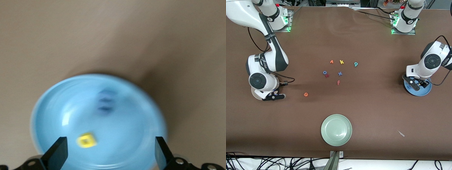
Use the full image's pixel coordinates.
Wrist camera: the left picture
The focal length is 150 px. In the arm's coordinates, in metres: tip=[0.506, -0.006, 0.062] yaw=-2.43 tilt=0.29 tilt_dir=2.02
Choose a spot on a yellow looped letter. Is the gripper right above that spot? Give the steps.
Yellow looped letter: pixel (86, 140)
Going straight down, the gripper lands at: (117, 109)
Offset right in the picture ≈ -0.052 m
Offset up in the picture ≈ -0.058 m
Picture right, in the arm's axes = (cos(yaw), sin(yaw)) = (cos(-2.43), sin(-2.43)) = (-0.757, -0.653)
Picture up, in the arm's axes = (-sin(yaw), cos(yaw)) = (0.653, -0.757)
Move = offset right · picture right + offset up · picture up = -0.052 · (-0.757, -0.653) + (-0.058) · (0.653, -0.757) = (0.001, 0.078) m
New position = tip + move = (0.506, -0.006) + (0.001, 0.078) = (0.507, 0.072) m
Distance to move = √(0.001² + 0.078²) = 0.078 m
Lined up (within 0.02 m)? 0.078 ≥ 0.02, so no
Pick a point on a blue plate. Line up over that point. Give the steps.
Blue plate: pixel (50, 105)
Going straight down, the gripper lands at: (117, 109)
Offset right in the picture ≈ -0.101 m
Offset up in the picture ≈ 0.008 m
Picture right, in the arm's axes = (cos(yaw), sin(yaw)) = (cos(-2.43), sin(-2.43)) = (-0.757, -0.653)
Picture up, in the arm's axes = (-sin(yaw), cos(yaw)) = (0.653, -0.757)
Move = offset right · picture right + offset up · picture up = -0.101 · (-0.757, -0.653) + 0.008 · (0.653, -0.757) = (0.082, 0.060) m
New position = tip + move = (0.506, -0.006) + (0.082, 0.060) = (0.588, 0.054) m
Distance to move = √(0.082² + 0.060²) = 0.102 m
Lined up already (within 0.02 m)? 0.102 ≥ 0.02, so no
